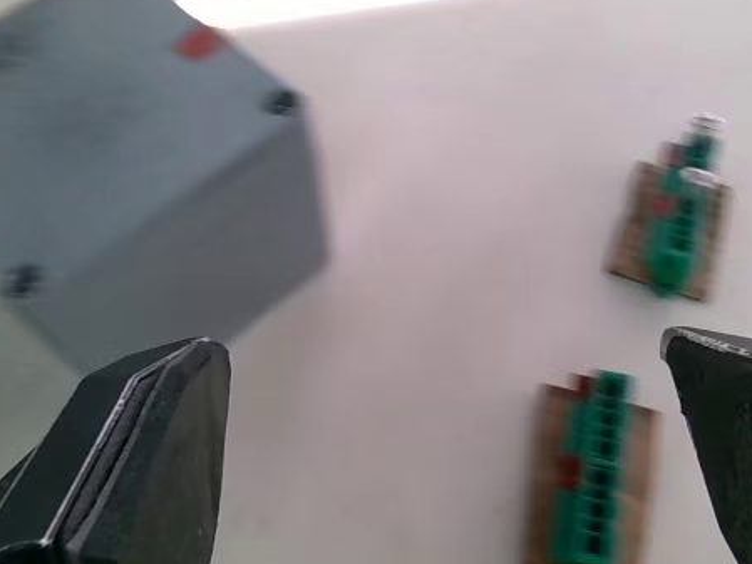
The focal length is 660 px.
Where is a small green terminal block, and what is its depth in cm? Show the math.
Location: (592, 449)
Endpoints: (560, 479), (620, 484)
Size in pixels = sqrt((620 - 560)**2 + (484 - 479)**2) = 60 px
Actual size ~ 1.3 cm
Distance from the camera = focal length * actual size / size in pixels = 660 * 1.3 / 60 = 14.3 cm
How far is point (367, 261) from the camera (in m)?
0.183
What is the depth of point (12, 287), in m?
0.115
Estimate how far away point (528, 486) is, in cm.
15.0
